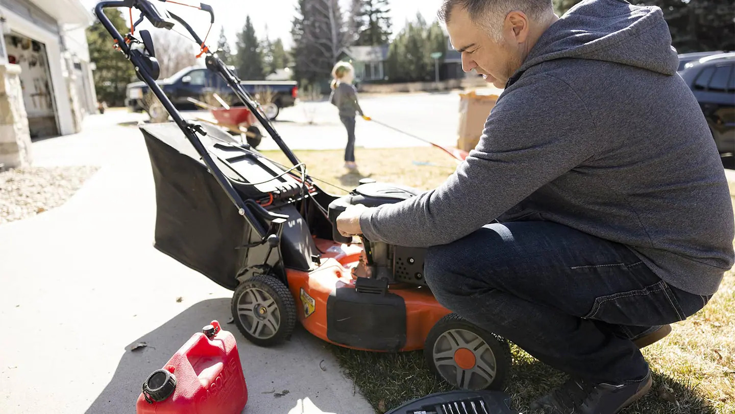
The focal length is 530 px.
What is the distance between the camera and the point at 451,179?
1.53 meters

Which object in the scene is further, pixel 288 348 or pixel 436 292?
pixel 288 348

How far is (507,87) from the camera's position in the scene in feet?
5.15

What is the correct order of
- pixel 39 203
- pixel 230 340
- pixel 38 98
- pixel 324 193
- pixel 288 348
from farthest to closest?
1. pixel 38 98
2. pixel 39 203
3. pixel 324 193
4. pixel 288 348
5. pixel 230 340

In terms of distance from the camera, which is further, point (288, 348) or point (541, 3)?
point (288, 348)

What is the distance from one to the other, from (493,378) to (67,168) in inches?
251

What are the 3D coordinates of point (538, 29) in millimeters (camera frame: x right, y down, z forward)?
(490, -506, 1508)

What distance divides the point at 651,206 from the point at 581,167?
8.7 inches

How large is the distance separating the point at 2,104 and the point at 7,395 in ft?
18.7

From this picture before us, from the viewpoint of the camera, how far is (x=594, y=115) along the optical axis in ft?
4.40

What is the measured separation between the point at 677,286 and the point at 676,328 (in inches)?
43.4

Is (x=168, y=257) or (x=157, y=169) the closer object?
(x=157, y=169)

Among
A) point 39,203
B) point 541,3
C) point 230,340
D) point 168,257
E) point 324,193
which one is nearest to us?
point 541,3

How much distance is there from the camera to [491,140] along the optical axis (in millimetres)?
1436

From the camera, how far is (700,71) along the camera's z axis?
21.5 ft

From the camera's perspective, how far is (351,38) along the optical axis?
43.0 meters

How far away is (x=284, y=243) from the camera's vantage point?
2.37 m

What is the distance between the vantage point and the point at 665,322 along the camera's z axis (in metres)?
1.58

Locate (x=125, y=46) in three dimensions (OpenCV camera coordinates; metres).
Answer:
(-1.12, -0.74, 2.44)

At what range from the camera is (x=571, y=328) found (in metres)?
1.62

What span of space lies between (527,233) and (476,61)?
1.80 ft

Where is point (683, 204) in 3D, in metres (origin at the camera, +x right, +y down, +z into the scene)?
(0.86, -0.01, 1.44)

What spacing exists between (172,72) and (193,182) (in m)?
22.8
